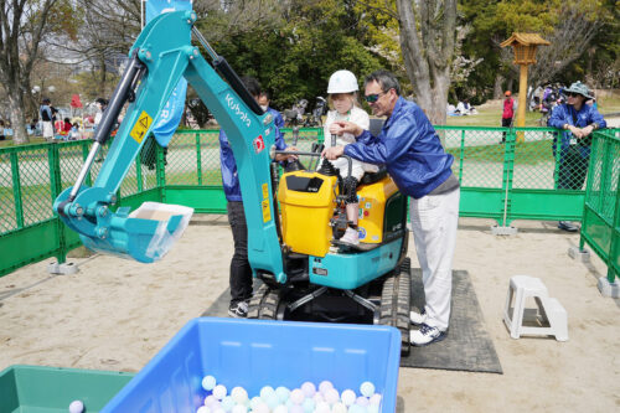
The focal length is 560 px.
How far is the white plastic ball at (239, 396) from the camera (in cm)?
306.8
